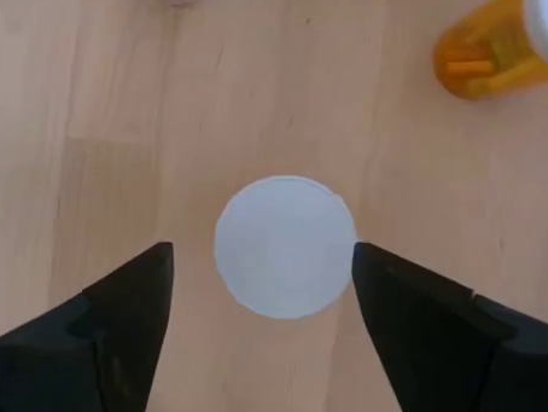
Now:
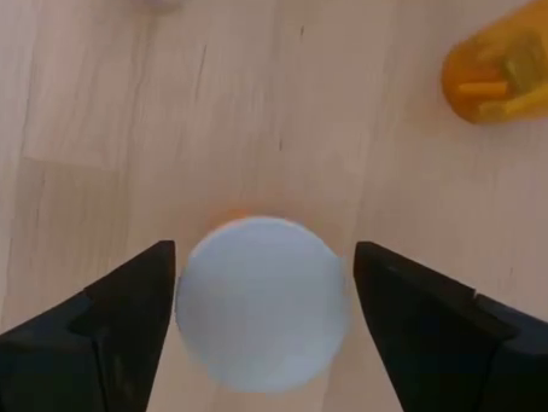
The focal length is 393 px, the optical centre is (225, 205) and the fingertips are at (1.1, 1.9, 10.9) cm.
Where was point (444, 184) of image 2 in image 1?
[438, 154]
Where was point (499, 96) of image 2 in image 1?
[485, 72]
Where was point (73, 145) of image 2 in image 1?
[110, 125]
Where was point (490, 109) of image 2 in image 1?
[478, 84]
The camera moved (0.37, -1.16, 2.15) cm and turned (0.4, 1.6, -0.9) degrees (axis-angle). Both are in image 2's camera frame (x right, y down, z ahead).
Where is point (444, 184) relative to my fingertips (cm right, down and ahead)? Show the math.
Match in image 1: (438, 154)
Lens distortion: small
Without the rotation = (438, 154) rotated by (-0.4, -1.6, 0.9) degrees = (425, 161)
Shift in y = 161 - 184 = -23 px
Pixels from centre = 161 - 205 = -44 px
Depth = (focal length · move down - pixels from centre · move ahead) / shift = (393 · (-1.16) - (-44) · 2.15) / (-23) = (-455.88 - (-94.6)) / (-23) = -361.28 / (-23) = 15.7 cm
Right of the camera = (x - centre x) · depth / focal length = (444 - 225) · 15.7 / 393 = 8.7 cm
Down from the camera = (y - centre y) · depth / focal length = (184 - 205) · 15.7 / 393 = -0.8 cm
From the fingertips = (right, down, depth) - fingertips = (8.7, -0.8, 15.7) - (1.1, 1.9, 10.9) = (7.6, -2.7, 4.8) cm
Between the fingers? no
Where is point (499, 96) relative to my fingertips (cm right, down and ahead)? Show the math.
Match in image 1: (485, 72)
Lens distortion: small
Without the rotation = (485, 72) rotated by (-0.4, -1.6, 0.9) degrees = (471, 81)
Shift in x = 471 - 499 = -28 px
Pixels from centre = 471 - 225 = 246 px
Depth = (focal length · move right - pixels from centre · move ahead) / shift = (393 · 0.37 - 246 · 2.15) / (-28) = (145.41 - 528.9) / (-28) = -383.49 / (-28) = 13.7 cm
Right of the camera ≈ 9.7 cm
Down from the camera ≈ -3.9 cm
From the fingertips = (right, down, depth) - fingertips = (9.7, -3.9, 13.7) - (1.1, 1.9, 10.9) = (8.6, -5.8, 2.8) cm
Between the fingers? no
